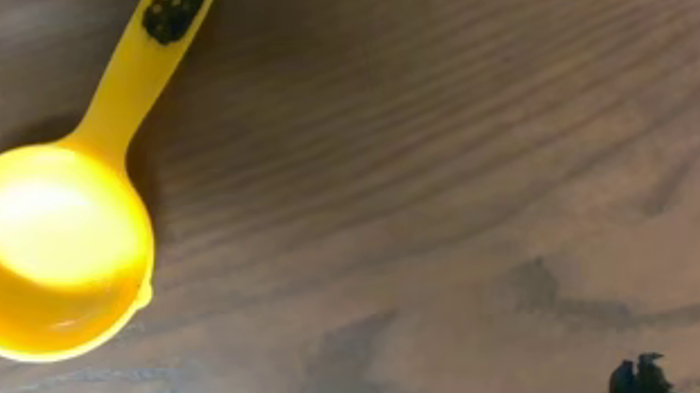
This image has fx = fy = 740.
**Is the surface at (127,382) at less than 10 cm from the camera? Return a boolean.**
false

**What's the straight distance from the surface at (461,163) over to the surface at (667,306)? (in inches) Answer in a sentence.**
In the real scene, the surface at (461,163) and the surface at (667,306) are separated by 3.4 in, point to point.

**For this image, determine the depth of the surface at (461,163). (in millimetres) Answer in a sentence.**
The surface at (461,163) appears at a camera distance of 267 mm.

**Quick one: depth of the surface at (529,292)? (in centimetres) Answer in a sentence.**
From the lens, the surface at (529,292) is about 26.8 cm away.

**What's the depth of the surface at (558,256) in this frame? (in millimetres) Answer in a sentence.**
The z-distance from the camera to the surface at (558,256) is 272 mm.

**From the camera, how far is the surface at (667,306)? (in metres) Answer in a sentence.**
From the lens, the surface at (667,306) is about 0.277 m away.

